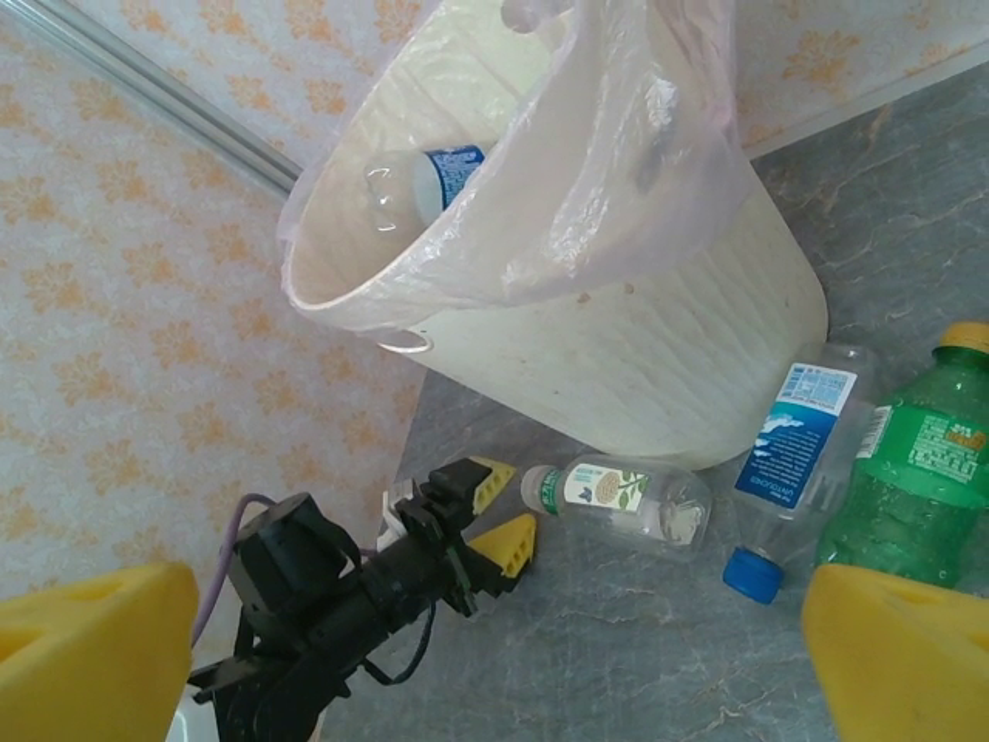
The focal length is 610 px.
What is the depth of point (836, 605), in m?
0.086
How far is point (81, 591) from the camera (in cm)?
8.0
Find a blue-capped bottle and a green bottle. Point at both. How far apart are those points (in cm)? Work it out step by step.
Blue-capped bottle: pixel (791, 486), depth ≈ 34.4 cm
Green bottle: pixel (918, 493), depth ≈ 29.7 cm
Difference in the image plane ≈ 4.1 cm
Depth difference = 34.4 - 29.7 = 4.7 cm
Straight-line distance = √(difference in the image plane² + depth difference²) = √(4.1² + 4.7²) = 6.2 cm
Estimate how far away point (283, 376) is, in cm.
75.3
